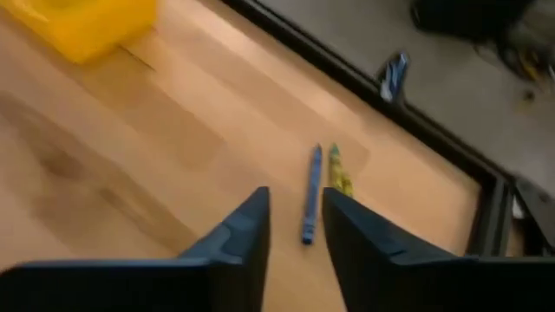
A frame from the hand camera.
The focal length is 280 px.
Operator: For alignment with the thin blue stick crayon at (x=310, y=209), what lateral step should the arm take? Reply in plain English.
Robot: 2 centimetres right or so.
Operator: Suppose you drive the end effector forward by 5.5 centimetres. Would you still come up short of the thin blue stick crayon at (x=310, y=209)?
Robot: yep
